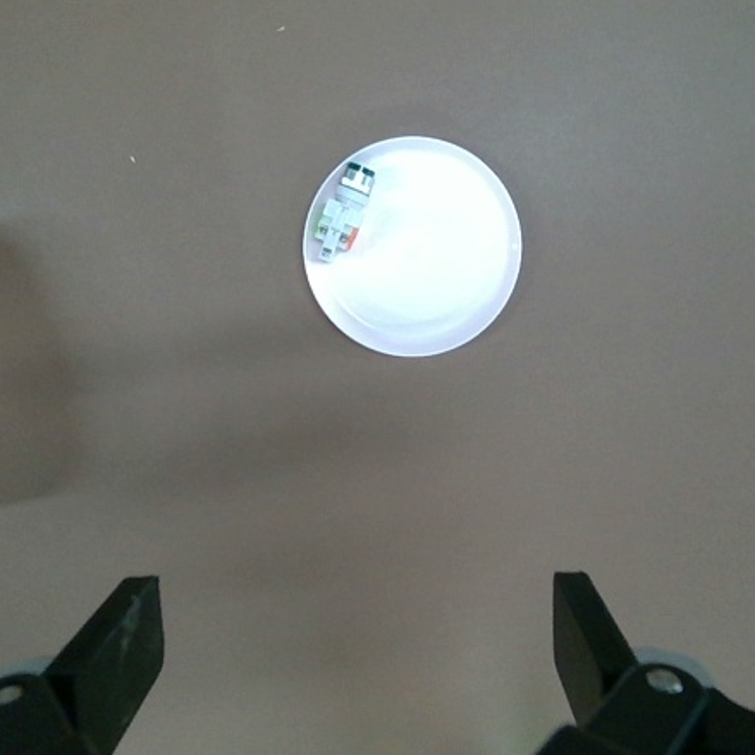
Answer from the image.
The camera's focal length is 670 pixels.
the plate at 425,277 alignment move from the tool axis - Right 1.4 inches; up 2.7 inches
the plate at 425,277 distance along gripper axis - 16.8 inches
